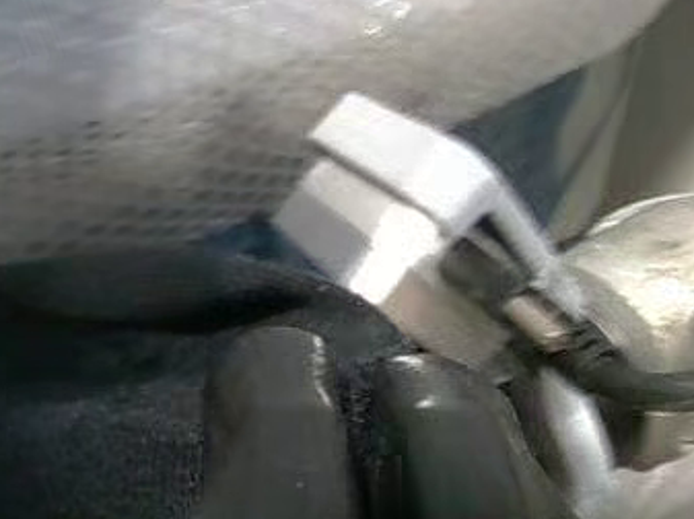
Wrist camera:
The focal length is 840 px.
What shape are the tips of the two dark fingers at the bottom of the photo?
Rounded
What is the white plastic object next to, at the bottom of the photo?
It is next to two dark, rounded gripper fingers.
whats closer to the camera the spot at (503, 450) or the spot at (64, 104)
The spot at (503, 450).
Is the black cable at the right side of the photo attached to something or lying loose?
Attached to the white device
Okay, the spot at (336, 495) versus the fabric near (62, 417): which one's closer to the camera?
The spot at (336, 495).
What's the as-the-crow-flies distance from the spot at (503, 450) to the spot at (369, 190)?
0.093 metres.
